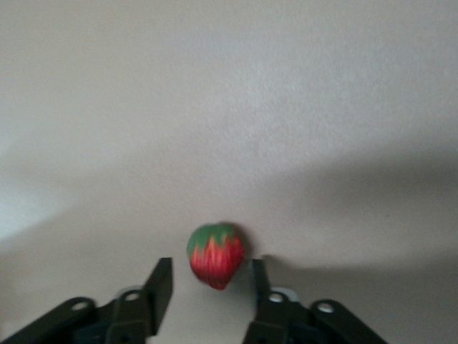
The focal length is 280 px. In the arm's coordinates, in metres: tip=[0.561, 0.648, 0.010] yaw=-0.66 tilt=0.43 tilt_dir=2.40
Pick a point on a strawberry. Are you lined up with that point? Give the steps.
Strawberry: at (215, 250)
Going straight down, the gripper lands at: (212, 274)
Gap right in the picture ≈ 0.007 m
Gap up in the picture ≈ 0.020 m
Picture right, in the arm's axes = (cos(yaw), sin(yaw)) = (cos(-0.66), sin(-0.66)) = (0.790, -0.613)
Picture up, in the arm's axes = (-sin(yaw), cos(yaw)) = (0.613, 0.790)
Move = gap right × picture right + gap up × picture up = 0.007 × (0.790, -0.613) + 0.020 × (0.613, 0.790) = (0.018, 0.012) m
Target = tip + move = (0.561, 0.648) + (0.018, 0.012) = (0.579, 0.660) m
Distance to move = √(0.018² + 0.012²) = 0.022 m
Lined up (within 0.02 m)? 0.022 ≥ 0.02, so no
